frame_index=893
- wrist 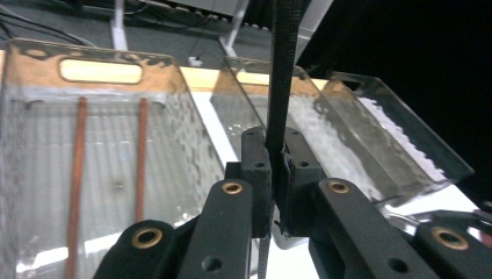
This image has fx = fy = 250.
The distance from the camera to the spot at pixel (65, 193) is 22.9 cm.
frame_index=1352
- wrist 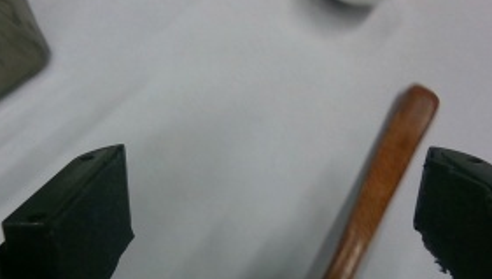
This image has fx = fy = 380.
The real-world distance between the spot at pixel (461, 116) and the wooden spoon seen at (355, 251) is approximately 9.2 cm.
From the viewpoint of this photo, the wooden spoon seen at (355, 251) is 13.1 cm away.
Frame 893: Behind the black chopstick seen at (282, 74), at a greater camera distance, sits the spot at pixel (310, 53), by 147.5 cm.
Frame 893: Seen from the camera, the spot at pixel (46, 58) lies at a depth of 25.3 cm.
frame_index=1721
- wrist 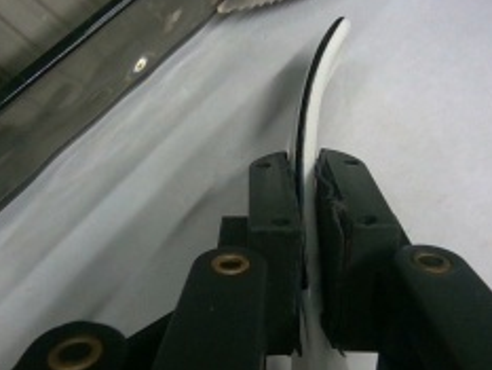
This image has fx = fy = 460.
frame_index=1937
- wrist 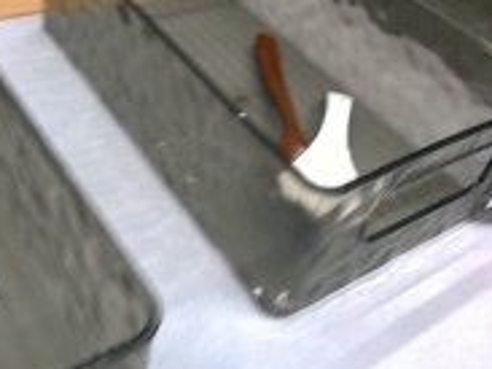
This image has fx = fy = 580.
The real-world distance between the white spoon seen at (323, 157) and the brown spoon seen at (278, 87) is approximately 7.1 cm.
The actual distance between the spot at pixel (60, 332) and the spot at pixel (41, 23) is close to 23.2 cm.
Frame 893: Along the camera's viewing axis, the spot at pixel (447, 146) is 45.7 cm out.
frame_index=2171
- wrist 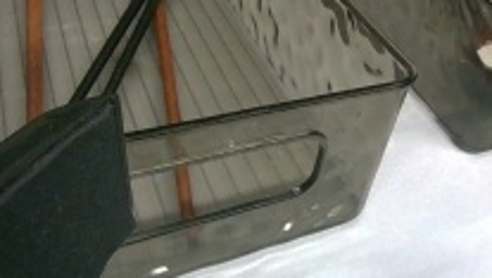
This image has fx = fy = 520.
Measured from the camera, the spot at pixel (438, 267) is 20.6 cm away.
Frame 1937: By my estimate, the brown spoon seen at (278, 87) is 34.6 cm from the camera.
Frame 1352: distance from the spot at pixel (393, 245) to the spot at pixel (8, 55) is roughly 16.1 cm
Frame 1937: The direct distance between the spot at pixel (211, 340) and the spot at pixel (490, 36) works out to 27.6 cm.
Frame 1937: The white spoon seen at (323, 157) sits 29.4 cm from the camera.
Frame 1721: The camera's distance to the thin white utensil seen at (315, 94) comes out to 10.4 cm.
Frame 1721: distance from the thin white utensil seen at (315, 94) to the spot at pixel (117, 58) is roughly 4.6 cm
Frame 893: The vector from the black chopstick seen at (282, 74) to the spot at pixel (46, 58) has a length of 28.5 cm.
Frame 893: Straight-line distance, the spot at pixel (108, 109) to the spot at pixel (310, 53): 145.1 cm.
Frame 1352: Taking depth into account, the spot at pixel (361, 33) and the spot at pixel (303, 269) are 12.2 cm apart.
